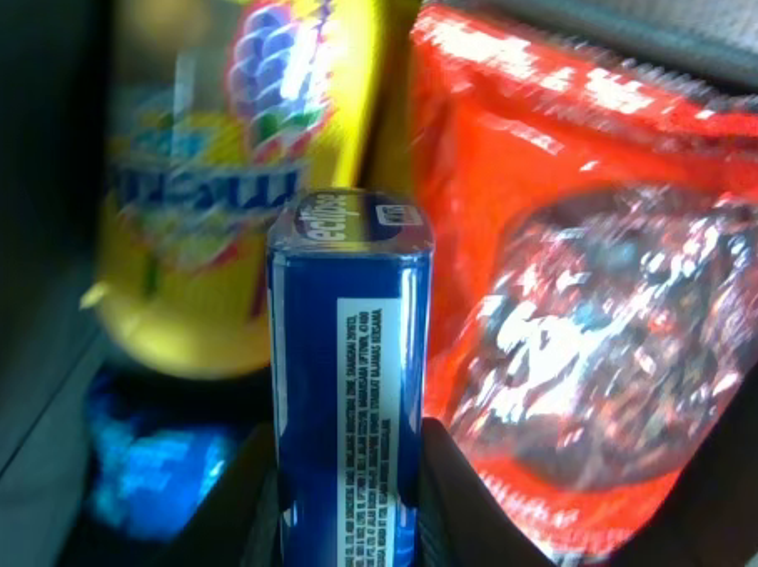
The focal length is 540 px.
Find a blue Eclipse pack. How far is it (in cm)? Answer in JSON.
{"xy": [349, 265], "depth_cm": 6.2}
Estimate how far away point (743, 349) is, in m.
0.12
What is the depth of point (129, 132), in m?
0.10
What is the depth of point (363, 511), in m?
0.07
